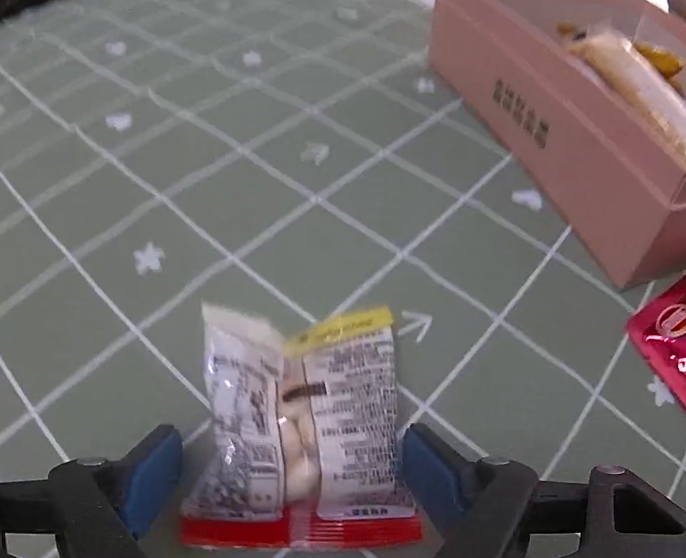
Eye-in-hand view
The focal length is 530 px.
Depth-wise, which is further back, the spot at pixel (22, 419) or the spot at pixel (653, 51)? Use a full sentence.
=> Depth comparison of the spot at pixel (22, 419) and the spot at pixel (653, 51): the farther is the spot at pixel (653, 51).
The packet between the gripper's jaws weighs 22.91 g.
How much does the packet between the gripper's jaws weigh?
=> 22.91 g
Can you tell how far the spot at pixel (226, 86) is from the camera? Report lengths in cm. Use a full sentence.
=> The depth of the spot at pixel (226, 86) is 28.9cm.
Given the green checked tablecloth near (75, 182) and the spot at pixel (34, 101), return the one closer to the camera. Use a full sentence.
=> From the camera's viewpoint, the closer of the green checked tablecloth near (75, 182) and the spot at pixel (34, 101) is the green checked tablecloth near (75, 182).
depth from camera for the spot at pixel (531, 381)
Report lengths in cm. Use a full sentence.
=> From the lens, the spot at pixel (531, 381) is about 17.5cm away.
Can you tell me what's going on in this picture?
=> A gripper is positioned around a small printed snack packet on a grey-green checked cloth, with a pink box holding more packets and part of a red packet off to the right.
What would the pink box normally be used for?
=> Holding or storing things
